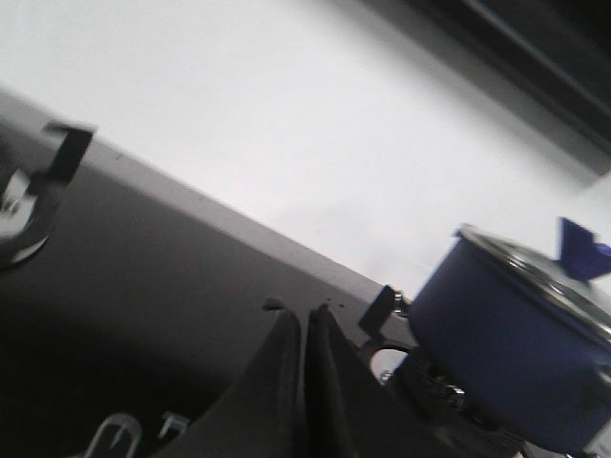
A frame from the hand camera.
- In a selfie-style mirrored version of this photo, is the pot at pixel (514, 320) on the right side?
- No.
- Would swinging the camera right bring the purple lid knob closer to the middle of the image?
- Yes.
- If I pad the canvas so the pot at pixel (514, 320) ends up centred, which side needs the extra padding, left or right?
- Right.
